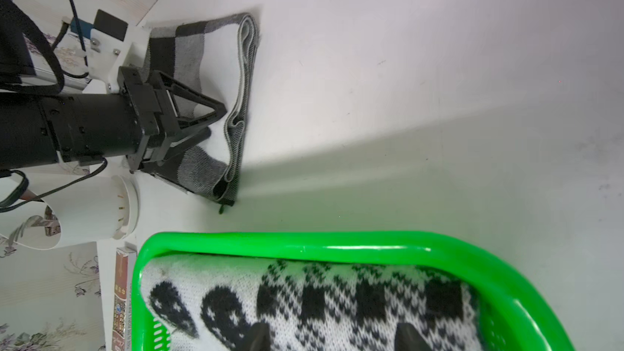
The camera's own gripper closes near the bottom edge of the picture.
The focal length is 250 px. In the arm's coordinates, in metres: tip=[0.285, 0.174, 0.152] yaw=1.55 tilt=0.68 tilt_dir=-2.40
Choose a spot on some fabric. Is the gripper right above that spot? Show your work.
Fabric: at (333, 309)
Going straight down, the gripper lands at: (371, 292)
Error right in the picture ~ -0.023 m
Error up in the picture ~ -0.013 m
Picture right, in the arm's axes = (cos(yaw), sin(yaw)) = (cos(1.55), sin(1.55)) = (0.021, 1.000)
Picture up, in the arm's axes = (-sin(yaw), cos(yaw)) = (-1.000, 0.021)
Move = error right * picture right + error up * picture up = -0.023 * (0.021, 1.000) + (-0.013) * (-1.000, 0.021) = (0.013, -0.023) m
New position = tip + move = (0.285, 0.174) + (0.013, -0.023) = (0.298, 0.151) m
Distance to move = sqrt(0.013**2 + (-0.023)**2) = 0.026 m
Lined up (within 0.02 m)? 0.026 >= 0.02, so no
